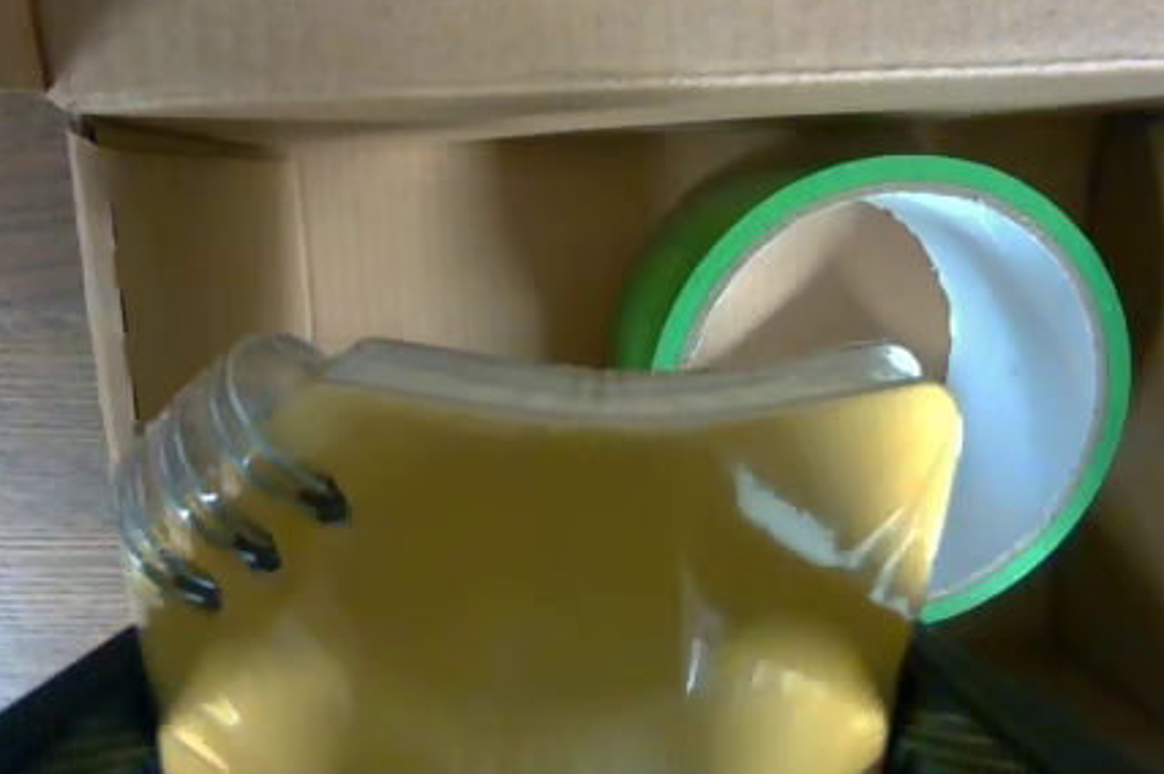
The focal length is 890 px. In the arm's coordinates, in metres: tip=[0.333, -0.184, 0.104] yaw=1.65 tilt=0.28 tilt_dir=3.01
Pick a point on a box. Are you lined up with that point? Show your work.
Box: pixel (404, 66)
Where the gripper would land: (526, 657)
Gap right in the picture ~ -0.013 m
Gap up in the picture ~ 0.062 m
Picture right, in the arm's axes = (cos(yaw), sin(yaw)) = (cos(1.65), sin(1.65)) = (-0.079, 0.997)
Picture up, in the arm's axes = (-sin(yaw), cos(yaw)) = (-0.997, -0.079)
Move = gap right * picture right + gap up * picture up = -0.013 * (-0.079, 0.997) + 0.062 * (-0.997, -0.079) = (-0.061, -0.018) m
New position = tip + move = (0.333, -0.184) + (-0.061, -0.018) = (0.272, -0.202) m
Distance to move = sqrt((-0.061)**2 + (-0.018)**2) = 0.064 m
Lined up (within 0.02 m)? 0.064 >= 0.02, so no
